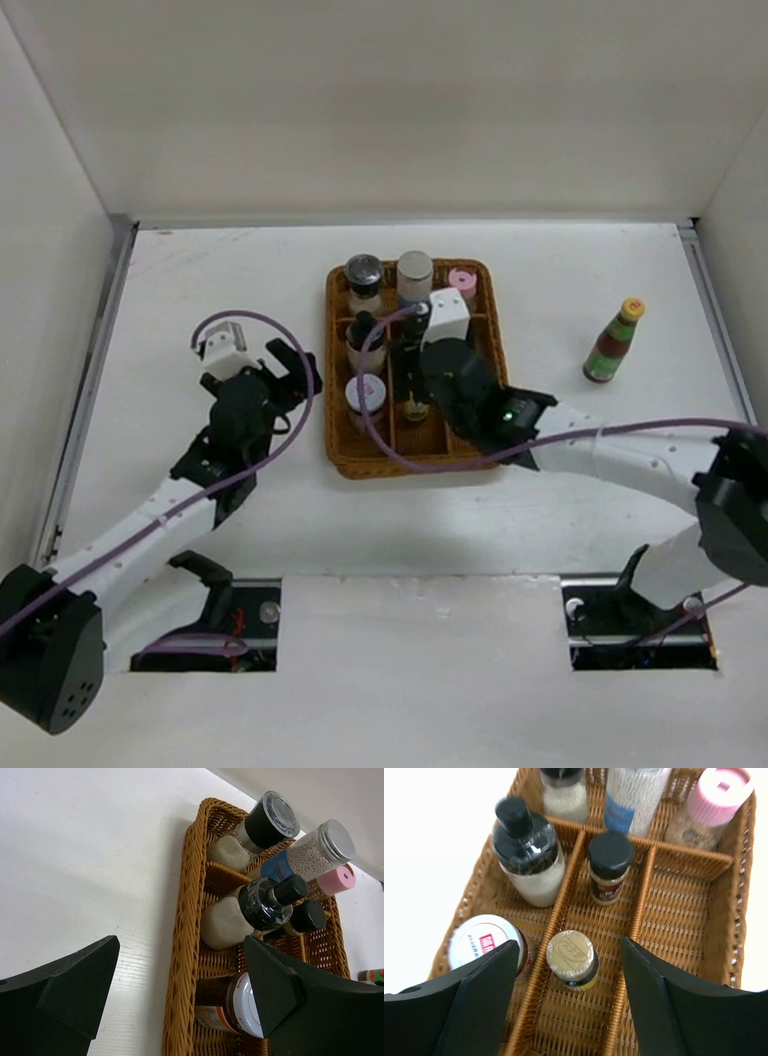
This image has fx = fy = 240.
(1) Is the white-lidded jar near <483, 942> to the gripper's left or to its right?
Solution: Left
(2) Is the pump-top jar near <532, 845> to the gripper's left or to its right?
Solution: Left
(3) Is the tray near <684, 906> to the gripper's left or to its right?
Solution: Right
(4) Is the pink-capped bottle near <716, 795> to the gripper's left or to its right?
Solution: Right
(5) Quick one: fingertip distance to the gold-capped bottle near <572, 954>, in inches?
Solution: Around 1.0 inches
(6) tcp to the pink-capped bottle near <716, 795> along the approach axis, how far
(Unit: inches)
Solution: Around 5.4 inches
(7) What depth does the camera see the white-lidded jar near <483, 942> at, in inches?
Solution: Around 7.8 inches
